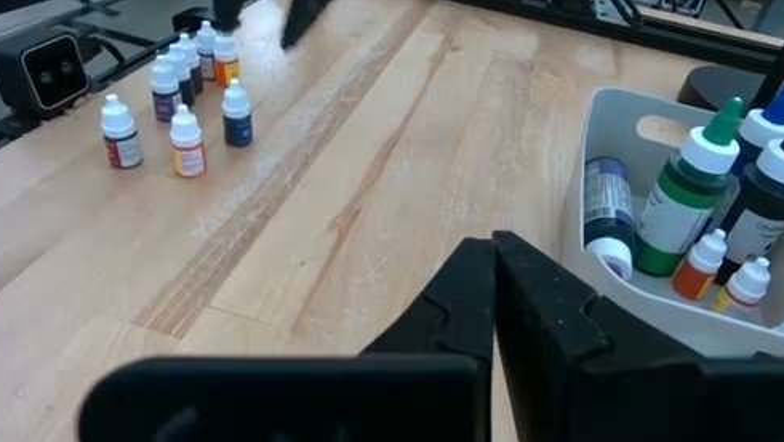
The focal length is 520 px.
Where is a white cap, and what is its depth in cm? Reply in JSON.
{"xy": [618, 253], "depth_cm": 28.9}
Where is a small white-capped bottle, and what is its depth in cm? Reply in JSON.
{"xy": [116, 119], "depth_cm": 31.3}
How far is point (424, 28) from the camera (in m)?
0.60
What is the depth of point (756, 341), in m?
0.20
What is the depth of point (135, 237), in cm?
28.7
